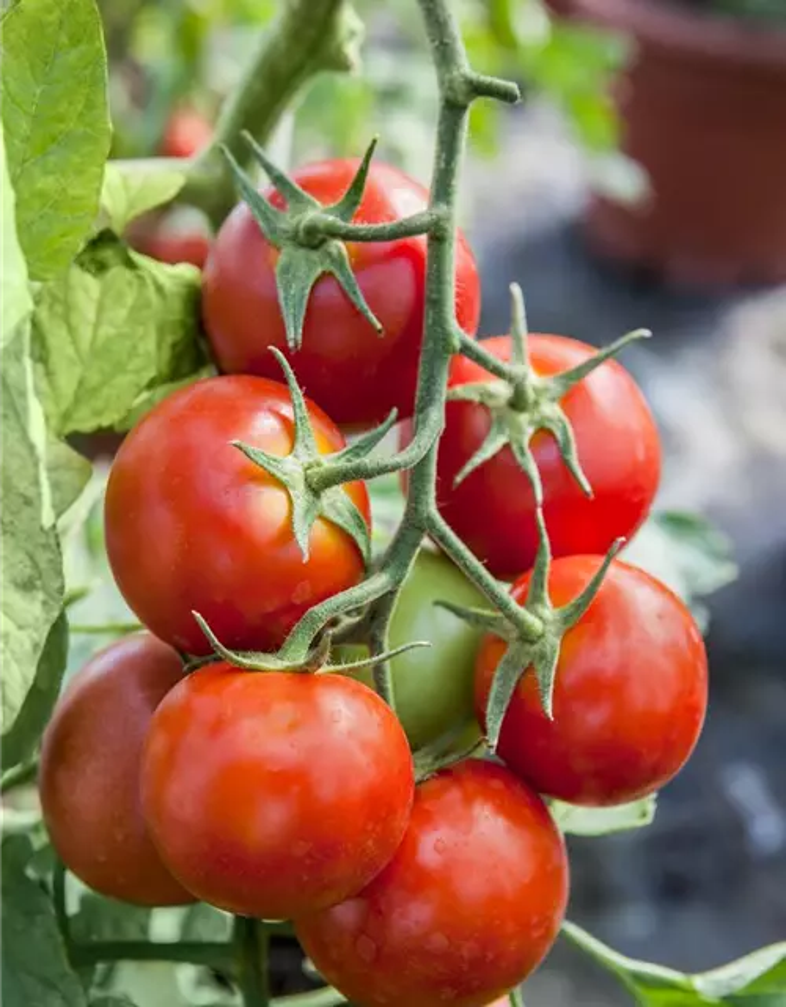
> Give an estimate of the distance between the spot at pixel (x=25, y=73) and the red tomato seen at (x=219, y=518). (Unit: inches) Digits only.
4.5
> Next, the distance between the spot at pixel (x=252, y=243) and the tomato calyx seen at (x=532, y=641). (Unit: inches) Digits only.
4.8
> Which is closest to the camera between the red tomato seen at (x=219, y=518) and the green leaf seen at (x=113, y=335)?
red tomato
> i need the depth for the unripe green tomato seen at (x=434, y=664)
(Unit: inches) Digits only.
20.7
> For this image, determine the depth of the tomato calyx seen at (x=532, y=641). (Unit: inches) Digits only.
19.3
> For the spot at pixel (x=252, y=243) and the spot at pixel (x=190, y=239), which is farther from the camera?
spot at pixel (x=190, y=239)
> i need the depth for the spot at pixel (x=102, y=395)
(Unit: inches) Digits only.
21.9
